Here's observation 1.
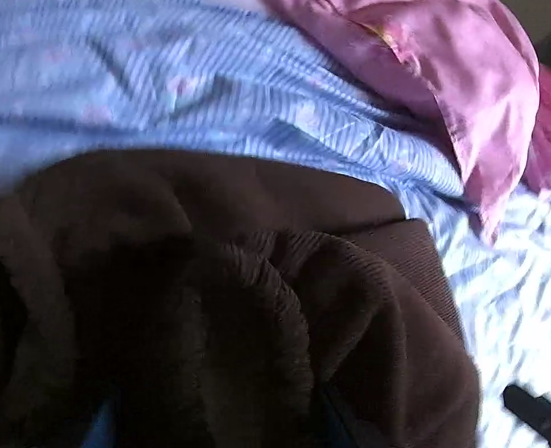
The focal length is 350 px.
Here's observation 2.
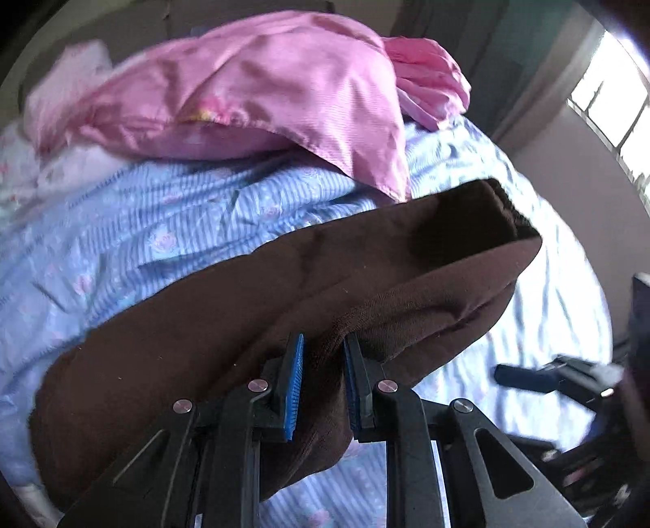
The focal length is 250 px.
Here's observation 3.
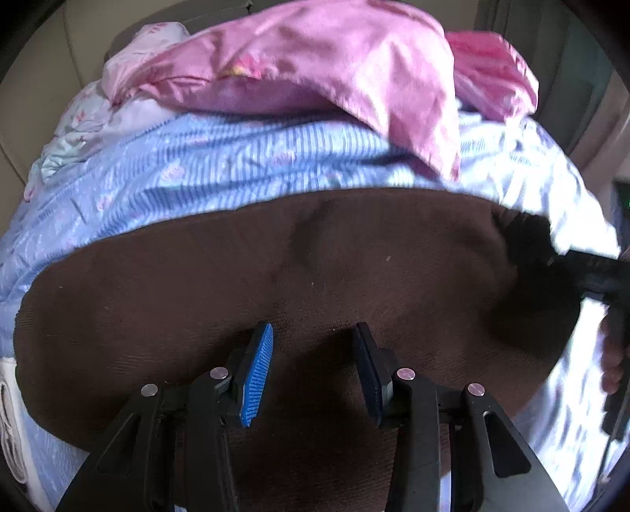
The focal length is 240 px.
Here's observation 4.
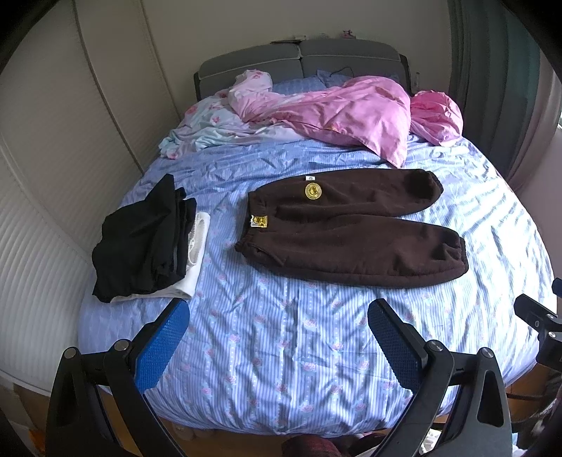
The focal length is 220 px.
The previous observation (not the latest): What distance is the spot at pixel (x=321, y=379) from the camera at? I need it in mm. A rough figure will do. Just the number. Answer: 109
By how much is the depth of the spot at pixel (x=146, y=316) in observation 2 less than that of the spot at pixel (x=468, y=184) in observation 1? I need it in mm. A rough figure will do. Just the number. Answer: 211
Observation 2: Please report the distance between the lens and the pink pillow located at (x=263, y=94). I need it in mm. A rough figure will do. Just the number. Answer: 208
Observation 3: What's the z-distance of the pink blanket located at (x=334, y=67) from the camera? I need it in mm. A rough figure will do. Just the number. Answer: 177
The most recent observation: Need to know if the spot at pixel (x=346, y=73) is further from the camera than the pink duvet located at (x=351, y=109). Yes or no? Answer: yes
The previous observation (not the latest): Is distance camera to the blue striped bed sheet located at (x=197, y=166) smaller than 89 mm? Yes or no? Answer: no
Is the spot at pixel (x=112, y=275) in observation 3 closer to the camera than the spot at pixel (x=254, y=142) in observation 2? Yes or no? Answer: yes
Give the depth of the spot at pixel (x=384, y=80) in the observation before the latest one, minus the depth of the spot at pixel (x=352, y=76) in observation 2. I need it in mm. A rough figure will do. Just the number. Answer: -44
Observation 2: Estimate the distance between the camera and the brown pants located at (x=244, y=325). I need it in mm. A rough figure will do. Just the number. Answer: 157
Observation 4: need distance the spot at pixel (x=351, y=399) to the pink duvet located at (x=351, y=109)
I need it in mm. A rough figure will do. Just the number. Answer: 821
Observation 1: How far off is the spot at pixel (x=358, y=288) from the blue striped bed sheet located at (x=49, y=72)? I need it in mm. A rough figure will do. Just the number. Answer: 252
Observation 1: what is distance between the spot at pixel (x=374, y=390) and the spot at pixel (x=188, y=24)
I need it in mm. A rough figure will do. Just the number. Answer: 306
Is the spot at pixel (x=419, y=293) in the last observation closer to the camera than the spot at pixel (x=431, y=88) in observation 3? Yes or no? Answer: no
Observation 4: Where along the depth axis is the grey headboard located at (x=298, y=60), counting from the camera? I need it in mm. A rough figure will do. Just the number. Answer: 1326
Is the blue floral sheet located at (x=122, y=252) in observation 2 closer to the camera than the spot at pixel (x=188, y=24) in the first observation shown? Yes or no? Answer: yes
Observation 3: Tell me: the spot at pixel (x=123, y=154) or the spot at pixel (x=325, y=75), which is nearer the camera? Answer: spot at pixel (x=325, y=75)
